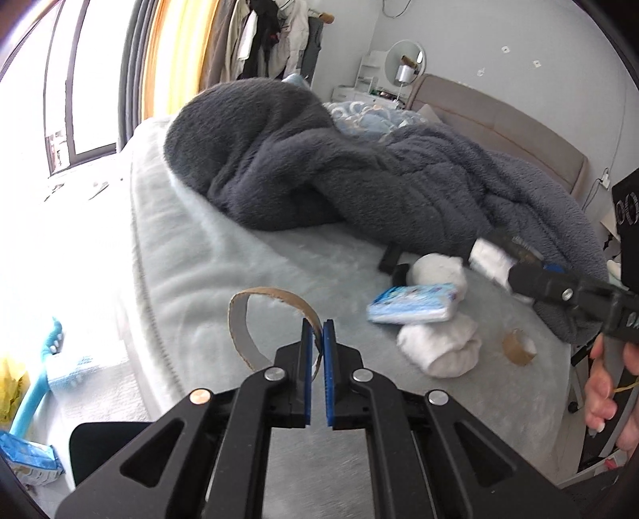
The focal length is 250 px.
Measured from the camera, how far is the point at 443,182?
0.339 meters

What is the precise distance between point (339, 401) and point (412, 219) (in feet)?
0.874

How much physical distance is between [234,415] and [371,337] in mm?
147

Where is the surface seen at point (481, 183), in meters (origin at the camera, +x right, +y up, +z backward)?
(0.313, 0.156, -0.373)

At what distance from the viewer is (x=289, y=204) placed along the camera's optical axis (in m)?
0.265

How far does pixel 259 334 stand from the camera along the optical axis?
0.557 ft

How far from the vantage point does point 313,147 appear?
224 mm

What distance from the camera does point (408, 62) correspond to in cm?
160.7

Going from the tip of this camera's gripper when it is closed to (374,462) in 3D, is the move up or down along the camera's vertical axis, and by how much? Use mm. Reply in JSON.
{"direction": "down", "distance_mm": 18}

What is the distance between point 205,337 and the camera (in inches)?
6.37

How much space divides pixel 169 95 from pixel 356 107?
1.281m

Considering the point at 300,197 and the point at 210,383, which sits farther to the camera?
the point at 300,197

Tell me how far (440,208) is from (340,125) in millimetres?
469

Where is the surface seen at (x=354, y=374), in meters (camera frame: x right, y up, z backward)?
(0.013, -0.038, -0.079)

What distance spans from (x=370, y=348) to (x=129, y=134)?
1.833 meters

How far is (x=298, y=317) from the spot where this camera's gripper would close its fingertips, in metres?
0.060

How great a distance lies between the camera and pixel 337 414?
66 millimetres

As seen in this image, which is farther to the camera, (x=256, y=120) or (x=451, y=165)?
(x=451, y=165)

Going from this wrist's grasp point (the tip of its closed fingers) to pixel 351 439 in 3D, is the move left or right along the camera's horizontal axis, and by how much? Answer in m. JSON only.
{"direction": "right", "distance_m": 0.021}

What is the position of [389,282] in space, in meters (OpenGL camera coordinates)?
(0.079, -0.020, -0.263)

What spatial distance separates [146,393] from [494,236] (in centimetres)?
26.8

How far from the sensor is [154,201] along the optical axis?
28.8 cm

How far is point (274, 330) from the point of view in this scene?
17.5 centimetres

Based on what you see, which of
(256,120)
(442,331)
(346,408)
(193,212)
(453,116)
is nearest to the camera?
(346,408)

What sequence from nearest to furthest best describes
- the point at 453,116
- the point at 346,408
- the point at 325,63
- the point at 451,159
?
the point at 346,408 < the point at 451,159 < the point at 453,116 < the point at 325,63

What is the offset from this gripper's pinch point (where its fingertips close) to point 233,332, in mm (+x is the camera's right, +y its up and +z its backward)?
(-51, -7, -9)

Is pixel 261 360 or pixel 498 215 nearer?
pixel 261 360
